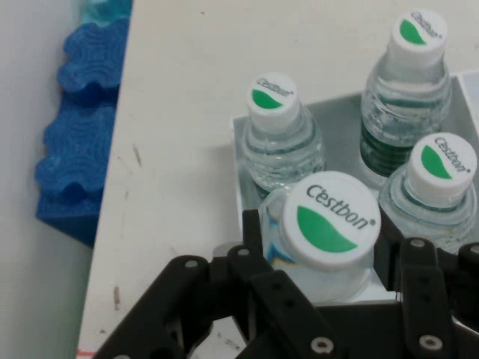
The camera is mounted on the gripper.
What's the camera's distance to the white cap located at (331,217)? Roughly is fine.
The white cap located at (331,217) sits 17 cm from the camera.

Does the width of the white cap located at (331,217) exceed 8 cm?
No.

